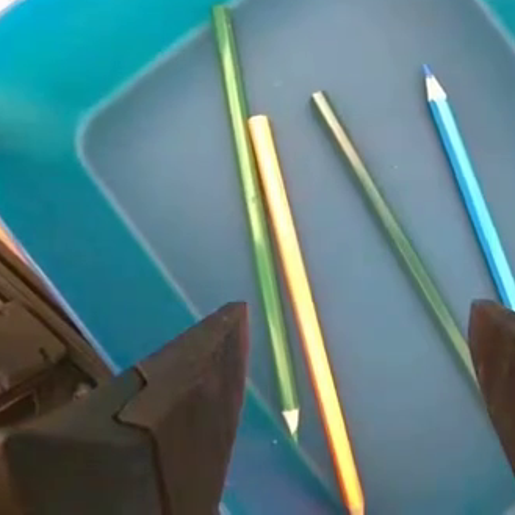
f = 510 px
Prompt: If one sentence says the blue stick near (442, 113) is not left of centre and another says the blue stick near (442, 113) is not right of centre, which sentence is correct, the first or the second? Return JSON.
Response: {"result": "the first"}

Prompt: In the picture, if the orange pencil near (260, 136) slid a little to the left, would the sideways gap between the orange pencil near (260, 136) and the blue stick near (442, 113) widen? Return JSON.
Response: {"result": "yes"}

